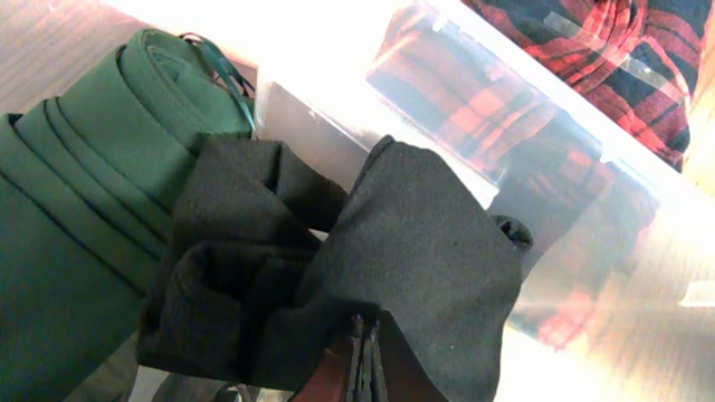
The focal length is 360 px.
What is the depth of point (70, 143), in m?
0.14
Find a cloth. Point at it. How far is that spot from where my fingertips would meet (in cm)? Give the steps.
Where the fingertips would meet: at (356, 330), depth ≈ 9.5 cm
Cloth: at (259, 292), depth ≈ 11.2 cm
Ahead = object depth − fingertip depth = 11.2 − 9.5 = 1.7 cm
Right of the fingertips ≈ -3.0 cm
Down from the fingertips ≈ -0.6 cm
Total distance = √(ahead² + right² + down²) = √(1.7² + (-3.0)² + (-0.6)²) = 3.5 cm
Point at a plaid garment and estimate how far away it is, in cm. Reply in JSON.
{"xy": [619, 46], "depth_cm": 23.2}
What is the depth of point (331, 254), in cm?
9.8
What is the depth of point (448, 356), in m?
0.10
